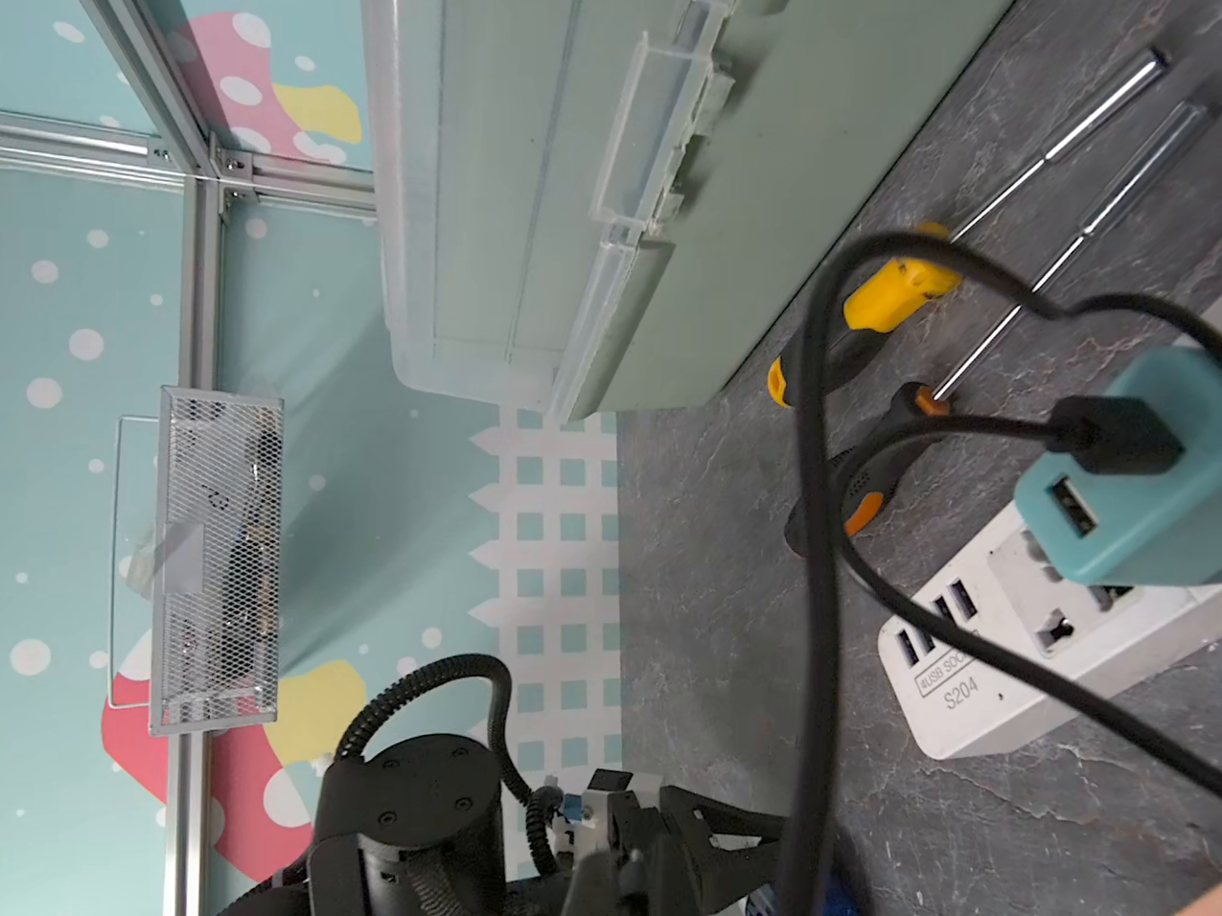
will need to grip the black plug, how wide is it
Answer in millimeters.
12mm.
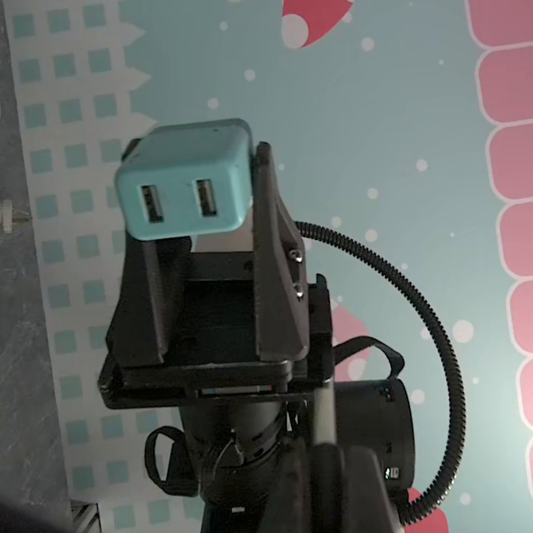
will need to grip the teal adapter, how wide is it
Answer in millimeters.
44mm.
